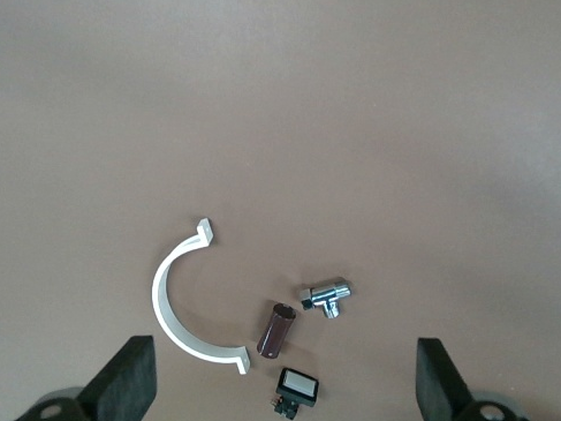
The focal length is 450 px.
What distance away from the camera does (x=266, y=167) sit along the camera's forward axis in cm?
50.7

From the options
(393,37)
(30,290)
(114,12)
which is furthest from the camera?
(30,290)

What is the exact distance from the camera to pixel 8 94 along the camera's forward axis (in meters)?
0.528

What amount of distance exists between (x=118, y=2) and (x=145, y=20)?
0.034 m

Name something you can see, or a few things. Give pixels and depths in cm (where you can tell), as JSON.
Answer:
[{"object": "dark brown block", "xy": [277, 331], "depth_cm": 53.7}, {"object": "white half-ring clamp", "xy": [165, 312]}, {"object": "small chrome fitting", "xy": [327, 297], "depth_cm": 52.2}]

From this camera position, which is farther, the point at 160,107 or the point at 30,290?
the point at 30,290

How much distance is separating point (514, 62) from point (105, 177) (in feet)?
1.547

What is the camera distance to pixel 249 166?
20.08 inches

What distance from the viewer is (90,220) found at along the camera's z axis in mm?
560

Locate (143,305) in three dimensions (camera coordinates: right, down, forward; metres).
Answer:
(-0.172, 0.119, 0.583)

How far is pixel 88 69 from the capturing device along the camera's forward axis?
1.659ft

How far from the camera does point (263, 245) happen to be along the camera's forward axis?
1.755 feet

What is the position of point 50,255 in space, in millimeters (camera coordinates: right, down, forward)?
(-288, 56, 582)

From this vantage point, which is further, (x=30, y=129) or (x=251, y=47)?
(x=30, y=129)

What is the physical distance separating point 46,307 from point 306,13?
49.0cm

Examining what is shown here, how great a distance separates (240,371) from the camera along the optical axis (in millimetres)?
563

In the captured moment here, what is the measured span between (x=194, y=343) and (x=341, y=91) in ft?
1.169

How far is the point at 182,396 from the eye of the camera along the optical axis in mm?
615
